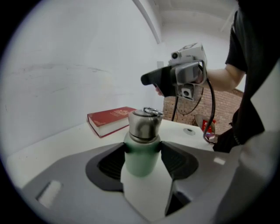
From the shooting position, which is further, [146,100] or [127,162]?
[146,100]

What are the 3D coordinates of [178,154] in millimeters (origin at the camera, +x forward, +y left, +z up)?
(54, -38, -43)

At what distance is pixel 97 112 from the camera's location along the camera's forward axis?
1.089 feet

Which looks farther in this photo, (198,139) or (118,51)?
(118,51)

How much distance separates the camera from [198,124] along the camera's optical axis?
82.8cm

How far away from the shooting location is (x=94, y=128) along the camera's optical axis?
0.24 m

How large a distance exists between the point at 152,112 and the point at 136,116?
22mm

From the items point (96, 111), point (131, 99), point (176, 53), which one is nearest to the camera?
point (176, 53)

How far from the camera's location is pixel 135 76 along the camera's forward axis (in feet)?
2.14

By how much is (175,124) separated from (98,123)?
388 mm

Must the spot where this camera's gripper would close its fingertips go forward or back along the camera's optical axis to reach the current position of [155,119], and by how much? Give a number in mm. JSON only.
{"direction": "back", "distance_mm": 32}

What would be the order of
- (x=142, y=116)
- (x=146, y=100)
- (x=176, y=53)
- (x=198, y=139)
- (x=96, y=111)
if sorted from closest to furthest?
(x=142, y=116) < (x=176, y=53) < (x=198, y=139) < (x=96, y=111) < (x=146, y=100)

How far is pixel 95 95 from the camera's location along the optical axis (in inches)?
12.99

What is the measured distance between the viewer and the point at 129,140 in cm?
8.5

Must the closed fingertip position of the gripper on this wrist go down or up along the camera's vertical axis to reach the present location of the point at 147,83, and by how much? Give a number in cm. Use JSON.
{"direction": "up", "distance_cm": 11.6}

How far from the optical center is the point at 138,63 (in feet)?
2.14

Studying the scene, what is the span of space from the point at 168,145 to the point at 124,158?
0.07 meters

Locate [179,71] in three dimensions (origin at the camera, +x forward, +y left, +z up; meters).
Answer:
(0.073, -0.052, 0.054)

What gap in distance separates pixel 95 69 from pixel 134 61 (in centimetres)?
45.6

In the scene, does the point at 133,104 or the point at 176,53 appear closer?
the point at 176,53

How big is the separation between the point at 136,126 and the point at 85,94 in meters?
0.36

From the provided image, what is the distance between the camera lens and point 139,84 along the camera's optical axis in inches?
29.91

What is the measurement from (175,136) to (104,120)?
310 millimetres

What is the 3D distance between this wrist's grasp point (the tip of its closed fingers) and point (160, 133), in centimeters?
18.9

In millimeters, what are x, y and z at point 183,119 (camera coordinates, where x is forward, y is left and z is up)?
(1586, -1136, -206)

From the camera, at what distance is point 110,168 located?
0.05 m

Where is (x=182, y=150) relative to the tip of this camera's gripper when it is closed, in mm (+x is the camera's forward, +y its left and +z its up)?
(-54, -35, 13)
